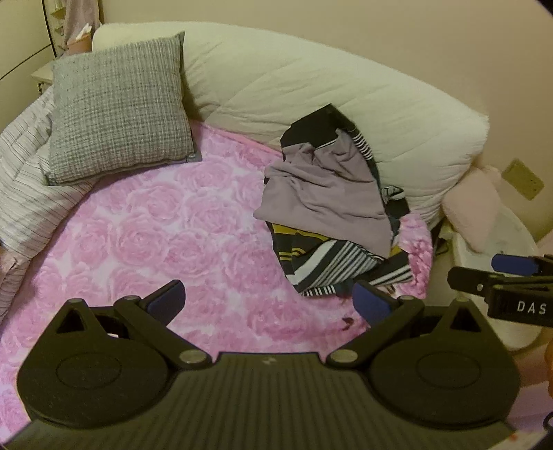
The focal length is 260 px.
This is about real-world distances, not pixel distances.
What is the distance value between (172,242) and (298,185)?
1.000 ft

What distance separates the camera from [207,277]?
505mm

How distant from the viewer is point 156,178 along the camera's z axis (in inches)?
24.81

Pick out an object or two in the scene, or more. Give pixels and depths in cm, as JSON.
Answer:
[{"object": "bed", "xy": [145, 242], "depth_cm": 53.6}, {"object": "grey cushion", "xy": [117, 107], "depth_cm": 52.2}]

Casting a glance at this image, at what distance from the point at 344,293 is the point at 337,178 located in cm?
26.4

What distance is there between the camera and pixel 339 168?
0.60 meters

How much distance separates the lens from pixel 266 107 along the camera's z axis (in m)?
0.66

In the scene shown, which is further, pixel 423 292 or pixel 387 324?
pixel 423 292

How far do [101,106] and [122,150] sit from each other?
5.39 inches

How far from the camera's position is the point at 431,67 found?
0.49 metres

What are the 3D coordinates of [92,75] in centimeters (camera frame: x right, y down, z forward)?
(-47.5, -38.5, 47.9)

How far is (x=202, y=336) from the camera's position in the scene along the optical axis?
439 mm

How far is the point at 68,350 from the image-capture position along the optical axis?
0.160ft

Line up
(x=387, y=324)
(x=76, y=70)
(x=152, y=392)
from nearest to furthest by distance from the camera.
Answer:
(x=152, y=392) < (x=387, y=324) < (x=76, y=70)

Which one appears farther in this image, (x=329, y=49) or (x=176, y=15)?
(x=176, y=15)

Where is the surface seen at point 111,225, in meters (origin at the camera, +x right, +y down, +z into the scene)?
(-0.394, 0.013, 0.551)

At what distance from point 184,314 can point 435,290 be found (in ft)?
2.29

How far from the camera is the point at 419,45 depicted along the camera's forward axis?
1.517ft
